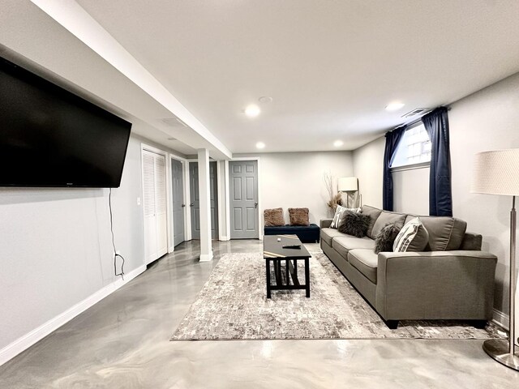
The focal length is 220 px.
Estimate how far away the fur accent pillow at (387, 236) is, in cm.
239.8
